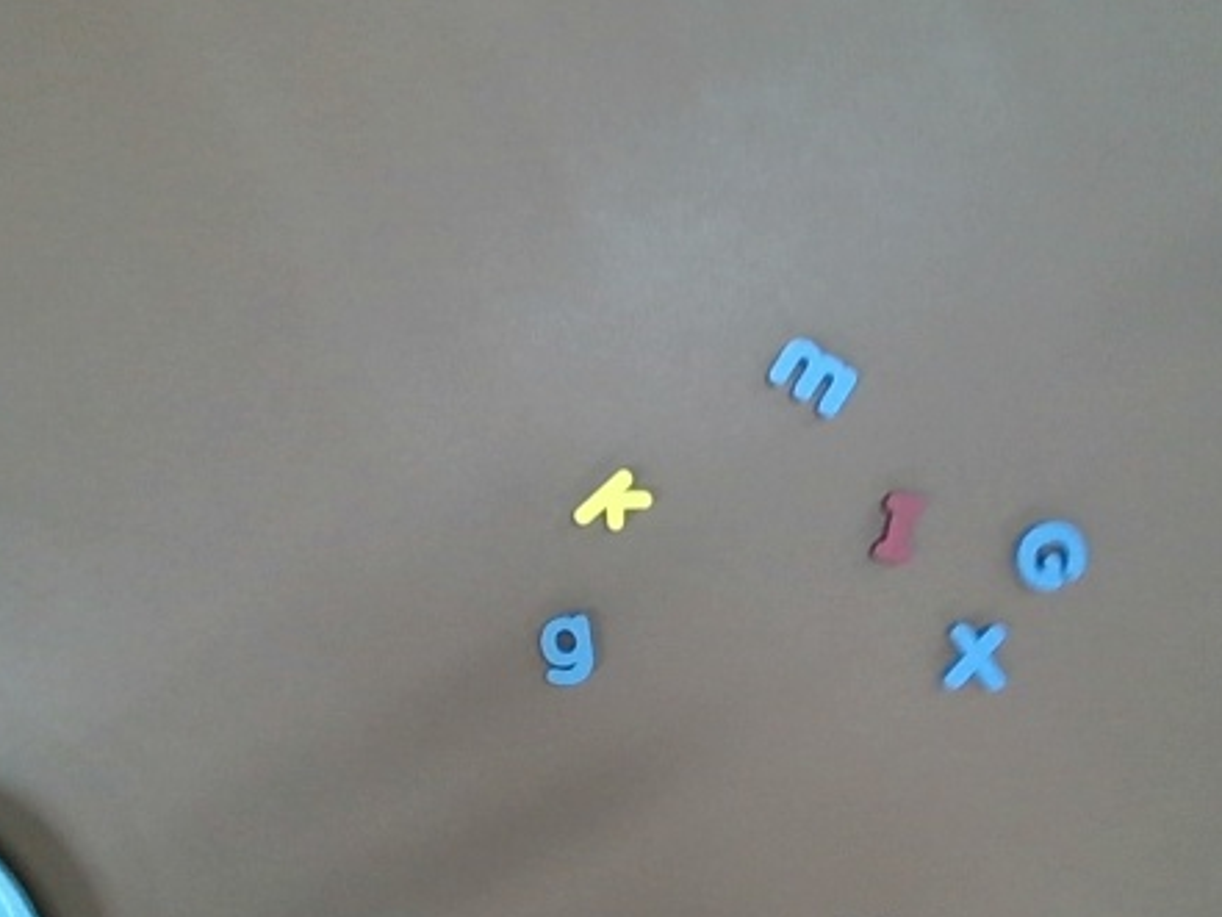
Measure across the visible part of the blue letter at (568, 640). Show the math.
Actual span: about 3.5 cm
Opposite edges: (568, 613), (568, 685)
Span in the image = 685 - 613 = 72 px
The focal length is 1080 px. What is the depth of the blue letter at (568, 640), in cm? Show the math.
Depth = focal length * actual span / span in the image = 1080 * 3.5 / 72 = 52.5 cm
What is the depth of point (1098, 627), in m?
0.512
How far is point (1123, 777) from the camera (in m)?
0.522
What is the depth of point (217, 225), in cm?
48.7
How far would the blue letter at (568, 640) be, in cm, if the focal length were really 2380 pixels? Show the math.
Depth = focal length * actual span / span in the image = 2380 * 3.5 / 72 = 115.7 cm
